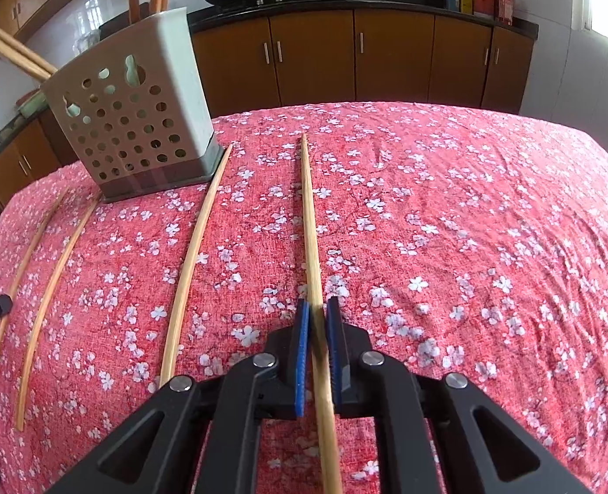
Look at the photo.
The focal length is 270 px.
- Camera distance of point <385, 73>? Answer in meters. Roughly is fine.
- Somewhere near 1.10 m.
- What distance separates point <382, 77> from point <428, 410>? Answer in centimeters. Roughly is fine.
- I'd say 143 cm.
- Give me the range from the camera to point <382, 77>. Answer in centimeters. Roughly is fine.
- I'd estimate 112 cm.
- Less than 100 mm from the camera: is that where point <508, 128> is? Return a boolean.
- false
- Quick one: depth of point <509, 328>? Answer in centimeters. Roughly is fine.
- The depth is 11 cm.
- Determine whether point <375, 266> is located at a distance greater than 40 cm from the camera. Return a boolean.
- false
